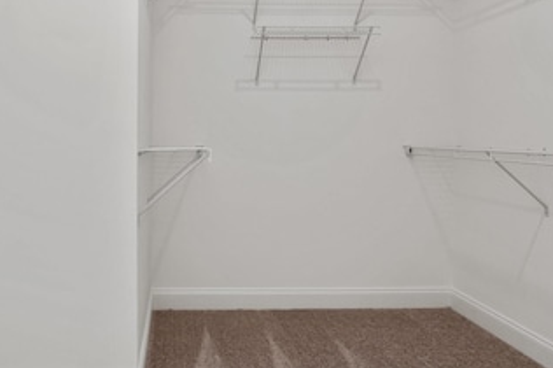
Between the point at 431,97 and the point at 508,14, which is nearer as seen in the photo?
the point at 508,14

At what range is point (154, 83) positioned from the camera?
109 inches

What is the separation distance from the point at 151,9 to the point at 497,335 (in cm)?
237

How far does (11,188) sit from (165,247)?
1.23m

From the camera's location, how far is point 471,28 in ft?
9.58

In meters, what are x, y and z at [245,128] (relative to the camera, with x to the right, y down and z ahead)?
(-0.18, -0.31, 2.89)

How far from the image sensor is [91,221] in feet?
5.86

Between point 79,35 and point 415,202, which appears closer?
point 79,35

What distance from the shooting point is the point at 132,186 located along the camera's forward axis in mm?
1799

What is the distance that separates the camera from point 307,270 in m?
3.04

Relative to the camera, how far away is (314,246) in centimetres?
303

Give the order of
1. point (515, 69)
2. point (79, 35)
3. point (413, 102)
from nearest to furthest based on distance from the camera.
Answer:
point (79, 35) < point (515, 69) < point (413, 102)

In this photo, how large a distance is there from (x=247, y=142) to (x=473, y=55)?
127 cm

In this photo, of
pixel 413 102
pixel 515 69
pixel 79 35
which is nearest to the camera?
pixel 79 35

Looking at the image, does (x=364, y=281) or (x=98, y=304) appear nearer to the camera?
(x=98, y=304)

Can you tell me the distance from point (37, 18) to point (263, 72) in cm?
142

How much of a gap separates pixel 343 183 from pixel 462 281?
822mm

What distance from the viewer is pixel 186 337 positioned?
2.52 meters

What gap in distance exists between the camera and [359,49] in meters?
2.98

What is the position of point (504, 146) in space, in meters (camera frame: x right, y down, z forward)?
(1.06, -0.19, 2.69)

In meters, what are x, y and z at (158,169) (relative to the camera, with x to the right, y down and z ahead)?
(-0.64, -0.08, 2.72)

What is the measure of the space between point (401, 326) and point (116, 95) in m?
1.90

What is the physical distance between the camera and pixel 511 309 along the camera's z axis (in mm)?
2719
